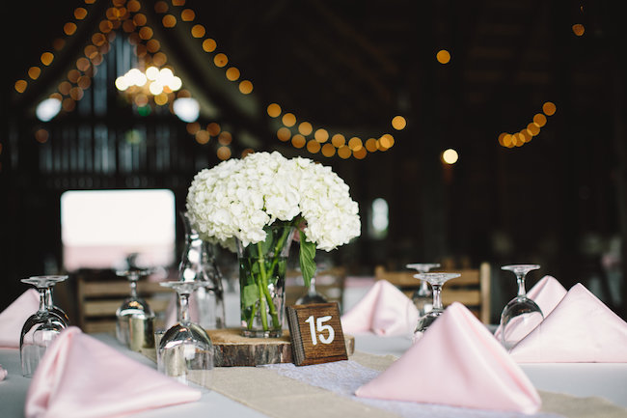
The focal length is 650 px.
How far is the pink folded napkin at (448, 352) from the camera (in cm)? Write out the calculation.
Edge pixels: (355, 391), (539, 410)
True size ~ 34.0 cm
Size in the image = sqrt((539 - 355)**2 + (410 - 391)**2) = 185 px
Distance from the camera = focal length * true size / size in the image = 650 * 34.0 / 185 = 119.5 cm
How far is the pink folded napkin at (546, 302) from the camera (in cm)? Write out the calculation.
Edge pixels: (555, 278), (499, 339)
True size ~ 26.5 cm
Size in the image = sqrt((555 - 499)**2 + (339 - 278)**2) = 83 px
Distance from the camera = focal length * true size / size in the image = 650 * 26.5 / 83 = 207.5 cm
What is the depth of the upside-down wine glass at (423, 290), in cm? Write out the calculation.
Edge pixels: (422, 263), (422, 316)
True size ~ 17.2 cm
Size in the image = 316 - 263 = 53 px
Distance from the camera = focal length * true size / size in the image = 650 * 17.2 / 53 = 210.9 cm
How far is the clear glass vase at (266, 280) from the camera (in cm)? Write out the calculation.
Edge pixels: (270, 225), (259, 337)
True size ~ 29.9 cm
Size in the image = sqrt((270 - 259)**2 + (337 - 225)**2) = 113 px
Distance from the camera = focal length * true size / size in the image = 650 * 29.9 / 113 = 172.0 cm
